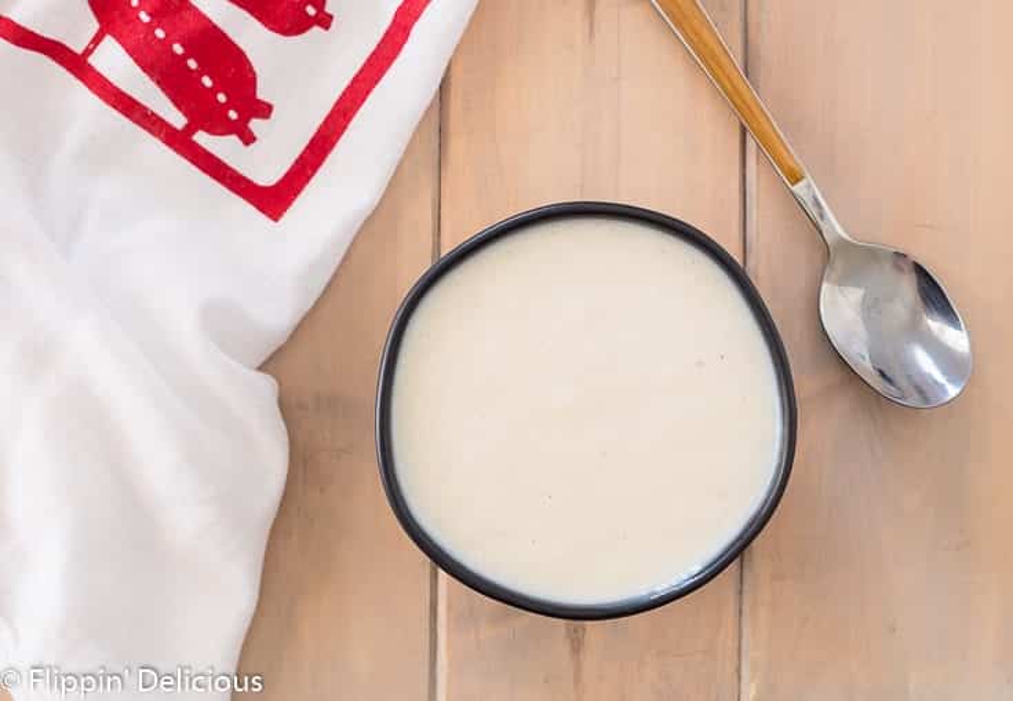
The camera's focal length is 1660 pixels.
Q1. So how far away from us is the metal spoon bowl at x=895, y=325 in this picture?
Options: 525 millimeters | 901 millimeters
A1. 525 millimeters

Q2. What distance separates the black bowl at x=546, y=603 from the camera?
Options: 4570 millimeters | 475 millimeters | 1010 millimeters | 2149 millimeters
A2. 475 millimeters

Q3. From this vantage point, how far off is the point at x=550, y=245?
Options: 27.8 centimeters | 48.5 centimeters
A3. 48.5 centimeters

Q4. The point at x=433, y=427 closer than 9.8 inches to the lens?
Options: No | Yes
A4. No

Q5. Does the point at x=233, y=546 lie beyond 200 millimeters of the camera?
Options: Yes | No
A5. Yes

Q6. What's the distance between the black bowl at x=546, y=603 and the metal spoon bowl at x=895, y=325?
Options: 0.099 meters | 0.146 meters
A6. 0.146 meters

